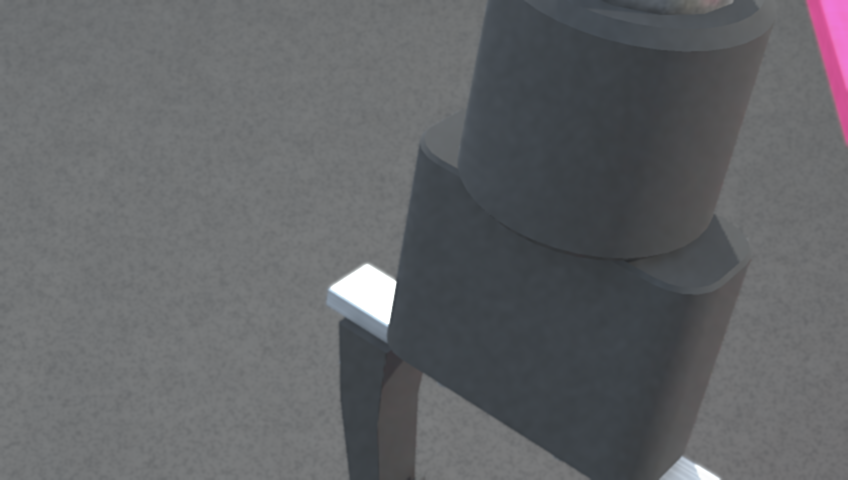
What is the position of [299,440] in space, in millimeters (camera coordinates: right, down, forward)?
(-156, 251, 1911)

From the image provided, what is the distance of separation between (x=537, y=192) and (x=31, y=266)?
1.940m

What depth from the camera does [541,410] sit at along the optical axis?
1.137 feet

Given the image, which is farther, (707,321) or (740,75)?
(707,321)

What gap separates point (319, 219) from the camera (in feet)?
7.393

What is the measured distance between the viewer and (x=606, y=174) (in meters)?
0.298

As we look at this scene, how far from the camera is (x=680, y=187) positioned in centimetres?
30.4

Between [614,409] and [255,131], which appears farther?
[255,131]

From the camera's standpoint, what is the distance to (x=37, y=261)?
85.28 inches

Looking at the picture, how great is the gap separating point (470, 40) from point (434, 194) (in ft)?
7.646

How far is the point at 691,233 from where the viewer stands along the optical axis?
12.47 inches

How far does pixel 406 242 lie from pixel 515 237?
3.4 centimetres

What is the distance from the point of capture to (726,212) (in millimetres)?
2287

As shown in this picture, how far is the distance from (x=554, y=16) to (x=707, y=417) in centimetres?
172.7

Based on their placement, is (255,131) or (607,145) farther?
(255,131)

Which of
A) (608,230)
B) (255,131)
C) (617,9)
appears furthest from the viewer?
(255,131)

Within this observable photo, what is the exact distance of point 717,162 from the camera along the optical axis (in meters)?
0.308

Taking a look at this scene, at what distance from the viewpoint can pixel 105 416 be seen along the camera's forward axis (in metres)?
1.936

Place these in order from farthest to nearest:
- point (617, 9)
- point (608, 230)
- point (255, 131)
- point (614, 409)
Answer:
point (255, 131) → point (614, 409) → point (608, 230) → point (617, 9)

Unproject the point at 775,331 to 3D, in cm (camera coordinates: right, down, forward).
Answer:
(48.0, 12.5, 208.6)

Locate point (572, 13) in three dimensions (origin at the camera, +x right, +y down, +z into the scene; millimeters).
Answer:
(28, -42, 284)

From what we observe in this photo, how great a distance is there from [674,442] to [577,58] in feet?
0.336

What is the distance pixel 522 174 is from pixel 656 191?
27 mm
